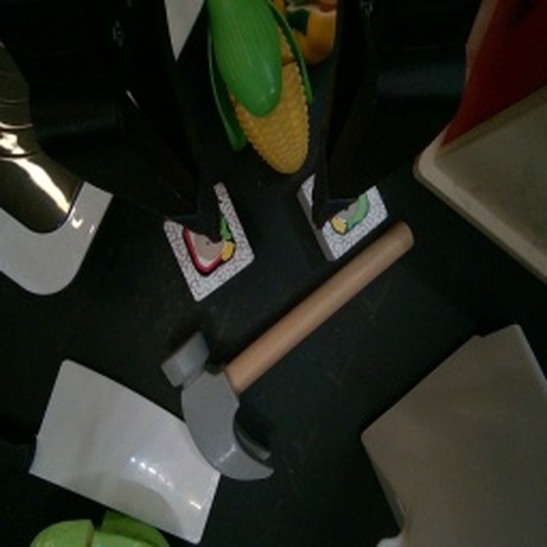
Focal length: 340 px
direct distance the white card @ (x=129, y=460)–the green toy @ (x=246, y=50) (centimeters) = 18.4
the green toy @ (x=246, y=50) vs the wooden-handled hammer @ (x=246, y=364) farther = wooden-handled hammer
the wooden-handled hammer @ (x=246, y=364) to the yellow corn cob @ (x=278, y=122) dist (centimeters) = 10.3
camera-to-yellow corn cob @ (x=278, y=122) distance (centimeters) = 17.6
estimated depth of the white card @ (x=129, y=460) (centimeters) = 19.8
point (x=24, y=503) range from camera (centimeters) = 19.3
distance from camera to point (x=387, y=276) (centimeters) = 22.0
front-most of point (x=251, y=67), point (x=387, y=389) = point (x=251, y=67)
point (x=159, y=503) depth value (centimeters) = 20.0
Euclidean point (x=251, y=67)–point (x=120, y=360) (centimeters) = 14.5
